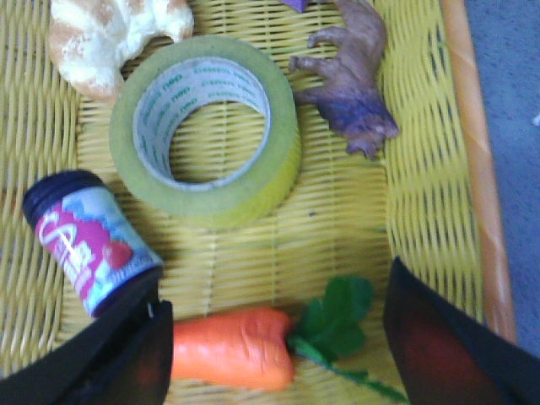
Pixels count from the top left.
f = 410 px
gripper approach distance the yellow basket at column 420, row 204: 13 cm
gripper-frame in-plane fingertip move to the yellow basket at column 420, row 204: Right 9 cm; down 2 cm
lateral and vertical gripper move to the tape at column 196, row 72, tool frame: Left 5 cm; up 5 cm
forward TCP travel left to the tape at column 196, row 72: 18 cm
